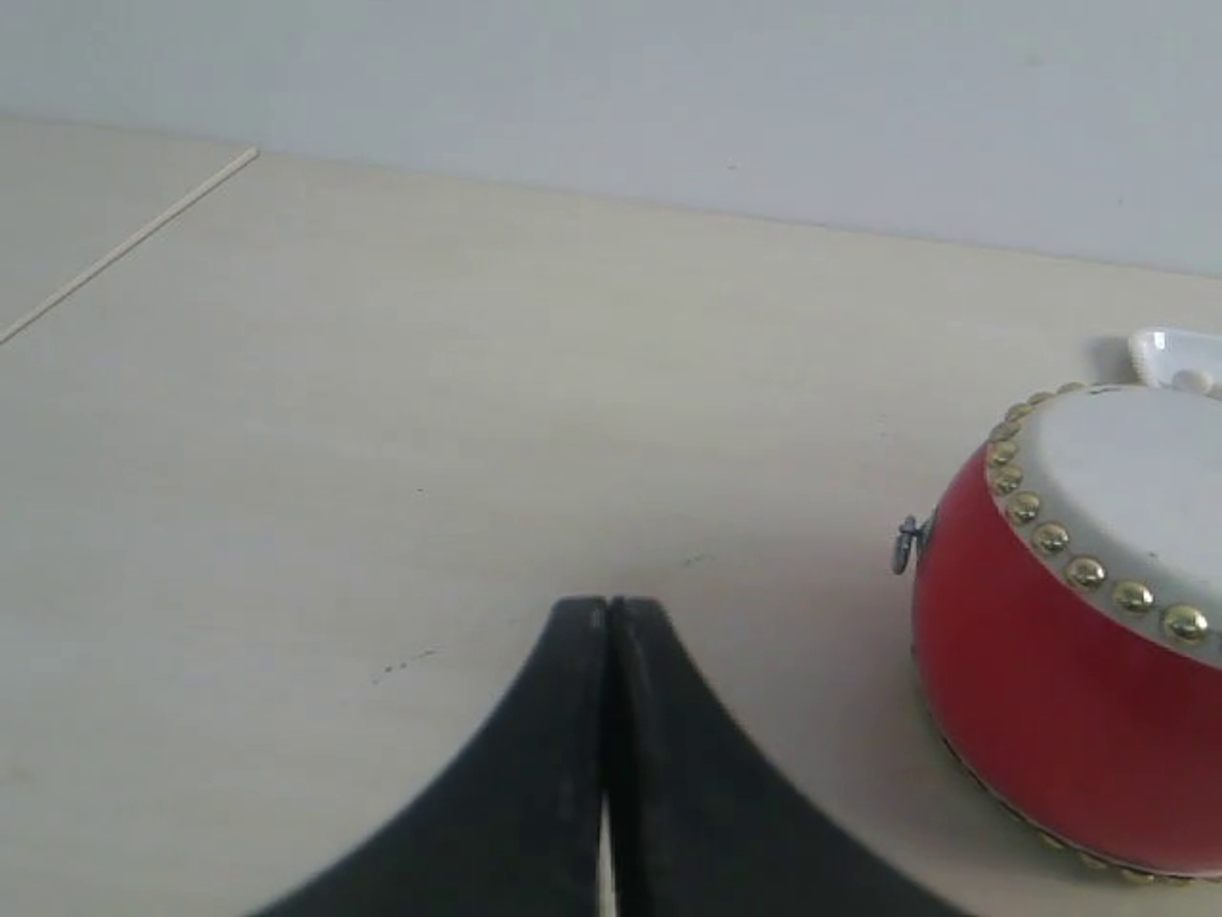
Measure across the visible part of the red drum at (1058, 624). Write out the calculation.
True size ≈ 13.1 cm
Edge pixels: (1058, 392), (1058, 845)
Size in the image = 845 - 392 = 453 px
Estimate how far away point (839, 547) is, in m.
0.387
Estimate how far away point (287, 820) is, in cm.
27.4
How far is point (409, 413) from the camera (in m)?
0.446
